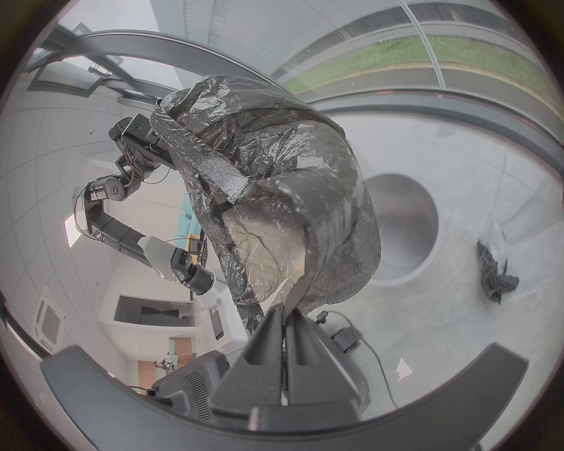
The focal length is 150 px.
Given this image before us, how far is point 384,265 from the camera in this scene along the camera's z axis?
1.410 feet

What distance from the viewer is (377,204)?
0.383m
